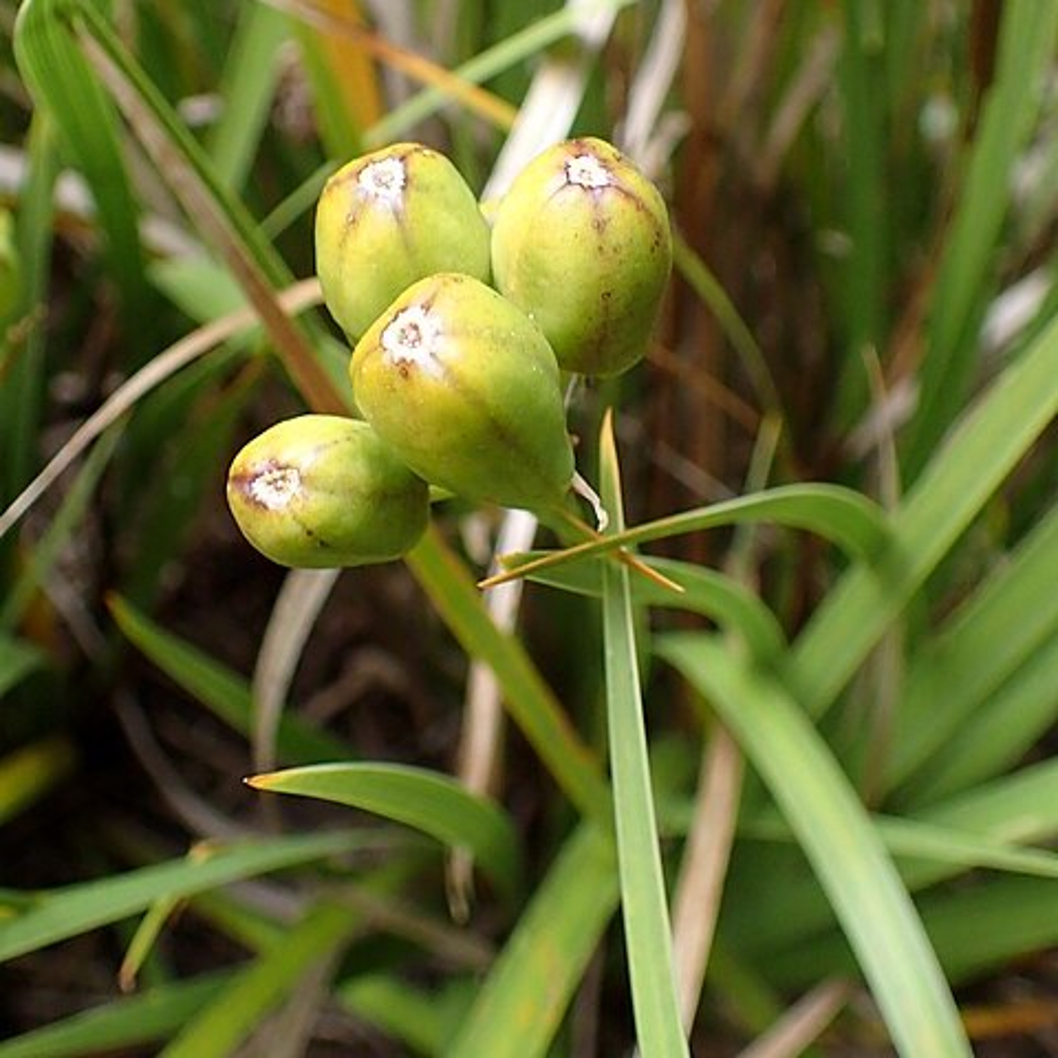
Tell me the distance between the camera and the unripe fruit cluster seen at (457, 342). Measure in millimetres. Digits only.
76
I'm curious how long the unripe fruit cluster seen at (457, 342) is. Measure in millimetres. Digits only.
17
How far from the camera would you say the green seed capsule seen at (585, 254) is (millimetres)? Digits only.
80
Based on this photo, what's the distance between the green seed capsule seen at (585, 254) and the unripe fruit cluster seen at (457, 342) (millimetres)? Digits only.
7
